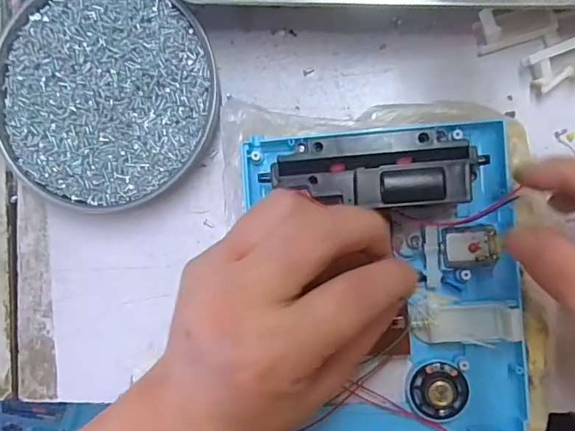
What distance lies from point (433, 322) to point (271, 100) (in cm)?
15.8

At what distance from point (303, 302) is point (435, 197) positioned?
8.1 centimetres

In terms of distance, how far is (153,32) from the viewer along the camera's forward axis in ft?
0.954

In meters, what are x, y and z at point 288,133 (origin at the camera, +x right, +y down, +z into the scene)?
(0.000, -0.043, 0.263)

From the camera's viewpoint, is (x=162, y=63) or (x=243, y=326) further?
(x=162, y=63)

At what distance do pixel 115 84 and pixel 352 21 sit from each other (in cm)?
14.5

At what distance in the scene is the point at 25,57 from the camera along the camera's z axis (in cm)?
29.9

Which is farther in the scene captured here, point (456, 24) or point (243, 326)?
point (456, 24)

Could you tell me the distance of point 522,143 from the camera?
0.242 metres

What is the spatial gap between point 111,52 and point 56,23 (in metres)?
0.036

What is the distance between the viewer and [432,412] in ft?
0.796

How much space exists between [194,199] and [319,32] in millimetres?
126

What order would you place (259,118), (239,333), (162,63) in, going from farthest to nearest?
(162,63), (259,118), (239,333)

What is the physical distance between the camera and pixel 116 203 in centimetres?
29.4

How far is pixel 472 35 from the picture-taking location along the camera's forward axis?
0.917ft

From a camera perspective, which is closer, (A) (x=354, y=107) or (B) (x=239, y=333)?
(B) (x=239, y=333)

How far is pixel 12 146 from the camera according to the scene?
0.970ft

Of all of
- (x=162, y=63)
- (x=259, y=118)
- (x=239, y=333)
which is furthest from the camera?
(x=162, y=63)

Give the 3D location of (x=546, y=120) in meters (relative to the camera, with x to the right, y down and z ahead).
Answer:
(0.146, -0.053, 0.276)

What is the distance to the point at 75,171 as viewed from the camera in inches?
11.63

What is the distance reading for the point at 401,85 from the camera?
286 millimetres

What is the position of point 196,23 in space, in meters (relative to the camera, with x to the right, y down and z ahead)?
(-0.051, -0.107, 0.280)

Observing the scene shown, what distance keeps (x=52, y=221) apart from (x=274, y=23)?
186 mm
